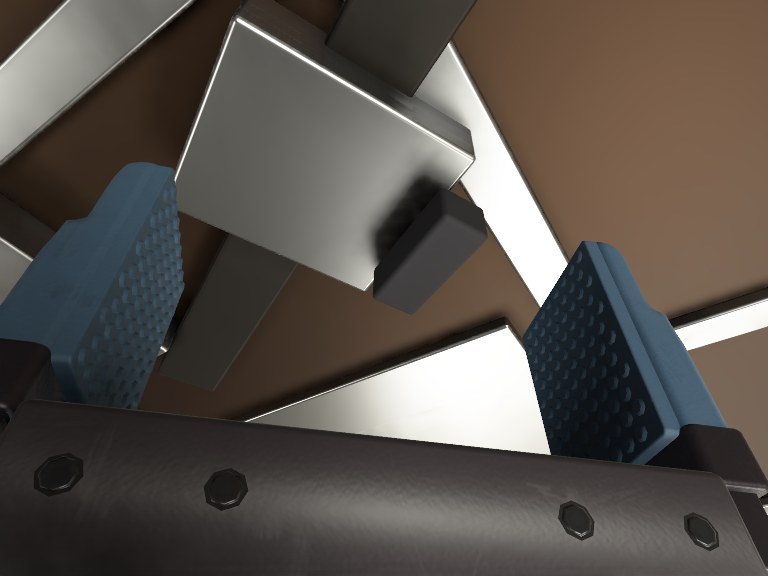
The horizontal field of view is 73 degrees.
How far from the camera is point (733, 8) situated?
0.561 feet

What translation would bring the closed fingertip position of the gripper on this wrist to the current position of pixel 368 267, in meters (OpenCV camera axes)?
(-0.004, -0.003, 0.088)

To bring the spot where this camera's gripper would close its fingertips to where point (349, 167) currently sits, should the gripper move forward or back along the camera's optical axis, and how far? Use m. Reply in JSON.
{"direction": "forward", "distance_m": 0.054}

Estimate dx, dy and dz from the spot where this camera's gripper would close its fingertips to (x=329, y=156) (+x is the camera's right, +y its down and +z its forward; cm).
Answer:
(-1.7, -4.0, 5.1)

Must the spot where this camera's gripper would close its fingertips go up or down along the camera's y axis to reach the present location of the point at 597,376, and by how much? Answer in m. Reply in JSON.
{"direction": "down", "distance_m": 0.025}

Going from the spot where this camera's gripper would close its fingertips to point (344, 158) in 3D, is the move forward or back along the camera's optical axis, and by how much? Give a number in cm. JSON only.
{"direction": "forward", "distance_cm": 5.1}

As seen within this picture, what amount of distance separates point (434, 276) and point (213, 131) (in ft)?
0.307

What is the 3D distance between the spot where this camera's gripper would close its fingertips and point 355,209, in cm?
7.1

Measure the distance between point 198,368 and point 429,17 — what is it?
0.740 feet

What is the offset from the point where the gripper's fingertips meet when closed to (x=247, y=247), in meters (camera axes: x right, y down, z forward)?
(-0.059, -0.012, 0.103)

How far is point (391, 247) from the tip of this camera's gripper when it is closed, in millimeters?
81

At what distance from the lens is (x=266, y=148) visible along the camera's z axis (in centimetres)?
18.0

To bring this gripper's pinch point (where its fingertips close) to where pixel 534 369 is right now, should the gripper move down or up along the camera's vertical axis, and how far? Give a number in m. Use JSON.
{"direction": "down", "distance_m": 0.028}

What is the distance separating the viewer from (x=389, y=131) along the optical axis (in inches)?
6.87

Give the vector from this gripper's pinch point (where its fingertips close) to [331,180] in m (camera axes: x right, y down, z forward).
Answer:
(-0.017, -0.033, 0.058)

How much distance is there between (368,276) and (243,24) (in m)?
0.107

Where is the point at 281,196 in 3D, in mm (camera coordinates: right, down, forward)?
(-38, -34, 194)

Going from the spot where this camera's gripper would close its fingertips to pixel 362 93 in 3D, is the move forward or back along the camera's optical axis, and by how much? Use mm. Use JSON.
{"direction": "forward", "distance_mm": 35}

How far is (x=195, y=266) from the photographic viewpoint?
259mm

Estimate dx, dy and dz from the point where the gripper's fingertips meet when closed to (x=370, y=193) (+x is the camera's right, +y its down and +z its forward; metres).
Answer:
(-0.003, -0.029, 0.061)
